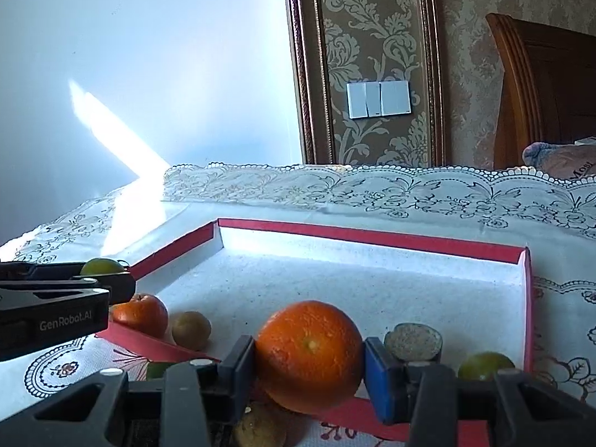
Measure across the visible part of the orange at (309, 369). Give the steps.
True size ~ 4.0 cm
Endpoints: (309, 300), (309, 414)
Size in pixels = 414 - 300 = 114 px
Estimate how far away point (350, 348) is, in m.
0.132
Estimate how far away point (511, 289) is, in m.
0.309
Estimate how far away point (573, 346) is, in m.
0.235
